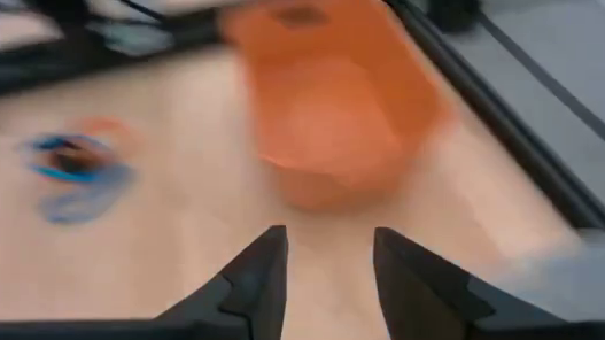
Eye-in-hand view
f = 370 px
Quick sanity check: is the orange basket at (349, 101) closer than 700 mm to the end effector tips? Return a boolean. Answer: true
